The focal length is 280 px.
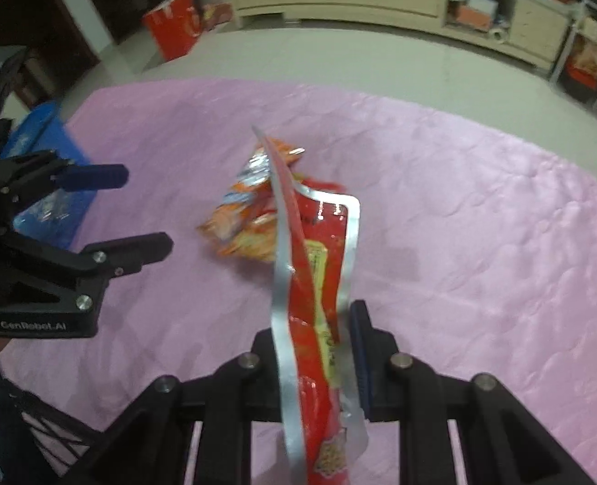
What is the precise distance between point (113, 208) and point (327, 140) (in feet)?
0.759

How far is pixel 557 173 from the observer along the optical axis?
0.171 m

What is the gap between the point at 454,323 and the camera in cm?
15.4

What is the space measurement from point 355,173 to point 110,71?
7.975 feet

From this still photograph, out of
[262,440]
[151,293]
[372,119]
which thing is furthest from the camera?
[372,119]

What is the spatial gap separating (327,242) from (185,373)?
0.491 feet

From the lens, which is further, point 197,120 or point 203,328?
point 197,120

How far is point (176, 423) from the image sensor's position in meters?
0.060

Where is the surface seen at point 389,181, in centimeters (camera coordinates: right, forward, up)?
(6.9, 20.3, 4.7)

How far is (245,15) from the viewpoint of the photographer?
3.855 ft

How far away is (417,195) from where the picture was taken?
0.636ft

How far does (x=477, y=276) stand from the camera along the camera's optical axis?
0.162 meters

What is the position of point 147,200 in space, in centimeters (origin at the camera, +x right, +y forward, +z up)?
(-14.9, 24.5, 4.0)

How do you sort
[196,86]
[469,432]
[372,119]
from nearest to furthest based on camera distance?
[469,432] < [372,119] < [196,86]

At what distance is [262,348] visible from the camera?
92 millimetres

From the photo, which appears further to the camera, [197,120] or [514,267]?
[197,120]

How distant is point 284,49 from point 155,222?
3.893 ft

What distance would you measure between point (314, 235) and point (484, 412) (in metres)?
0.084

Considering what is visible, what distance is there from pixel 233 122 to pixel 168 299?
0.181m

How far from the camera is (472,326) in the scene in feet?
0.493

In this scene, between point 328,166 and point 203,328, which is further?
point 328,166

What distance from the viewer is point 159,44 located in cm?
114.8

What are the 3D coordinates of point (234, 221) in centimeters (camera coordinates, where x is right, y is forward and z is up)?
(-4.5, 19.7, 1.5)
